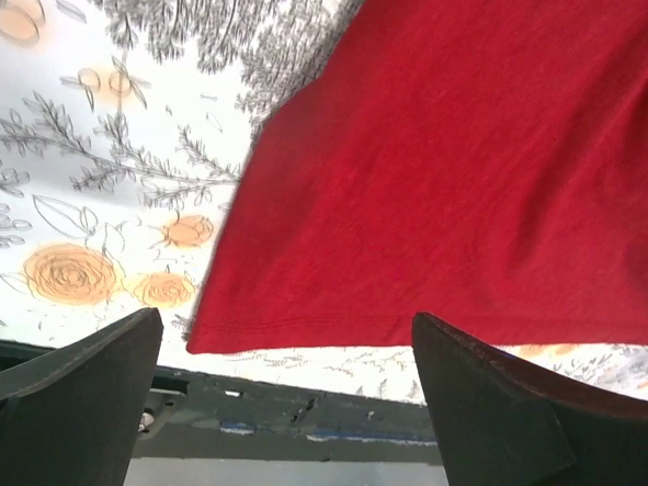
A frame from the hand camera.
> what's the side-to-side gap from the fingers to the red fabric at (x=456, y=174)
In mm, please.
Just about 78 millimeters right.
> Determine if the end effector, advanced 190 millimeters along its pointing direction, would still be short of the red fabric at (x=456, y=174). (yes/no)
no
